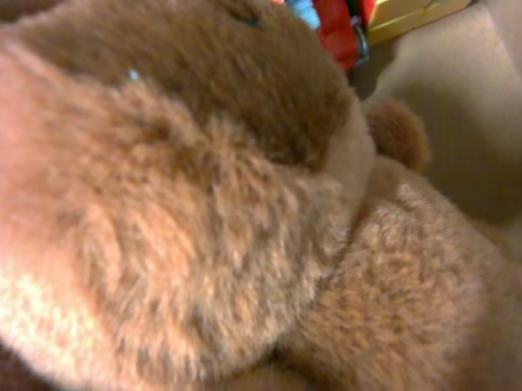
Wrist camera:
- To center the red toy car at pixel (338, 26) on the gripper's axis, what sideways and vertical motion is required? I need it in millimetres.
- To center the red toy car at pixel (338, 26) on the tool axis, the gripper moves 21 millimetres right and 73 millimetres up.
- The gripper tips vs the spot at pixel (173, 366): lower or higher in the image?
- In the image, the gripper tips appear higher than the spot at pixel (173, 366).
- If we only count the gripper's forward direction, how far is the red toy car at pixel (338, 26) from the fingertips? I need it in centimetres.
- Along the gripper's pointing direction, the red toy car at pixel (338, 26) lies ahead of the fingertips by 7 centimetres.
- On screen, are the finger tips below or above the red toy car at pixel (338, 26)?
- The finger tips appear below the red toy car at pixel (338, 26) in the camera image.
